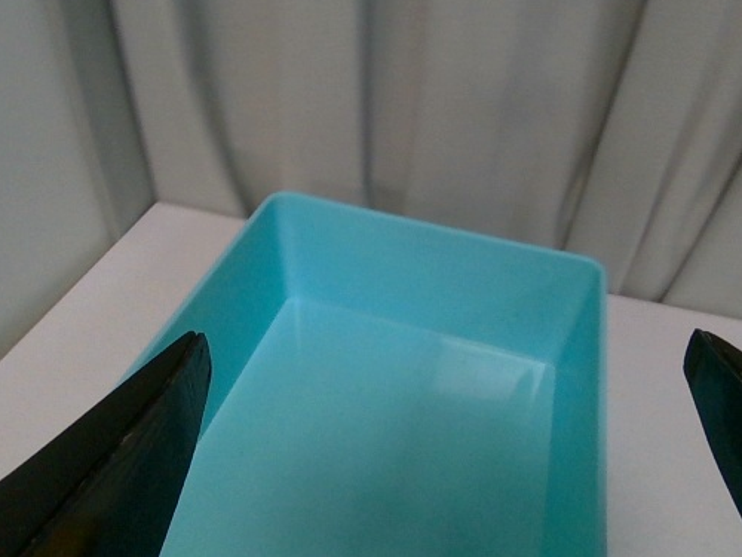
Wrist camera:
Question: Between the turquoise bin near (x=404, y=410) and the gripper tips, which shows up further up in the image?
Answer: The gripper tips.

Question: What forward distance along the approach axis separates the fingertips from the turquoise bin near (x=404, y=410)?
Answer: About 208 millimeters.

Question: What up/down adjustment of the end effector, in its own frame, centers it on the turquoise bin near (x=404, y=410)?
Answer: 254 millimeters down.

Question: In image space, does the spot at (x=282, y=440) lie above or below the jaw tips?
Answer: Below.

